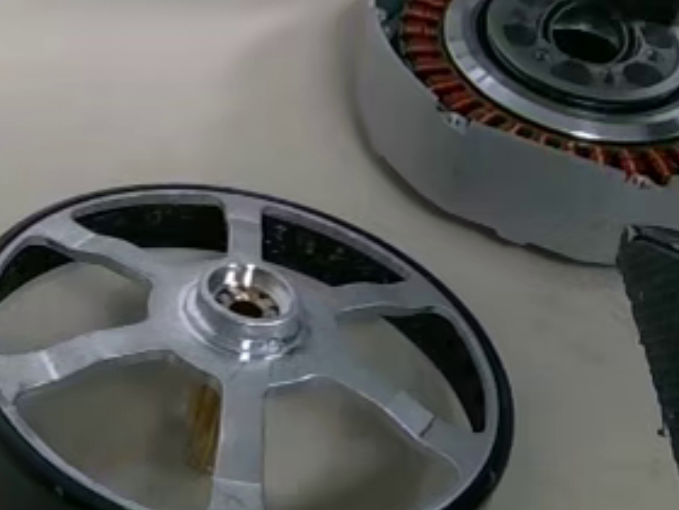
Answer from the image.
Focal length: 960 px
the depth at point (144, 100)? -> It's 19.8 centimetres away.
Which of these two is further from the camera: point (8, 256), point (263, 171)? -> Point (263, 171).
Am I right that point (323, 273) is closer to the camera than point (471, 389), or not? -> No.
How far back from the lens is point (541, 214)? -> 18.2 centimetres.
What's the depth to point (367, 423)? -> Approximately 16.1 centimetres.
